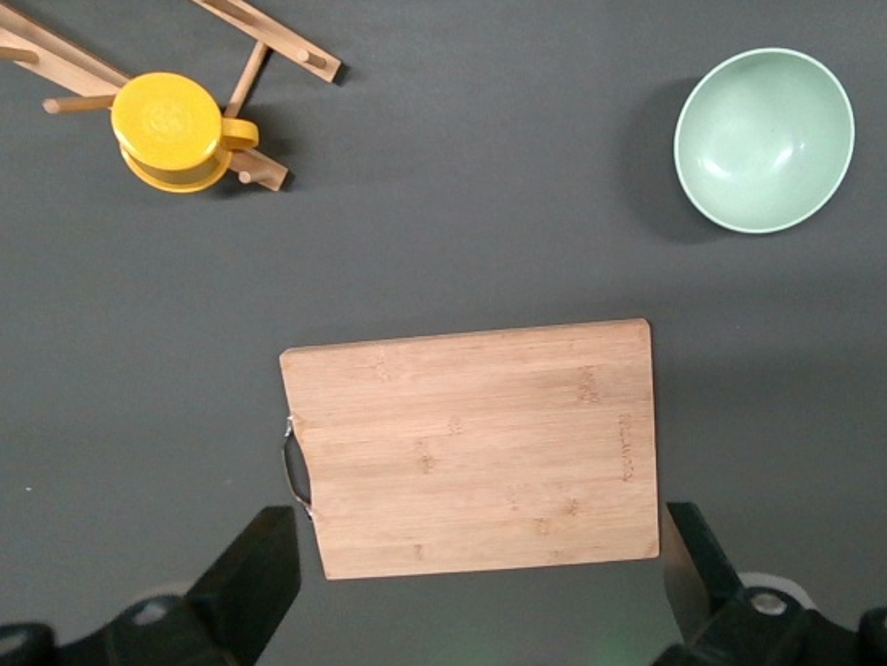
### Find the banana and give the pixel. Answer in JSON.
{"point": null}

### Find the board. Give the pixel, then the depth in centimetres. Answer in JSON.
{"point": [472, 448], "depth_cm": 58.0}

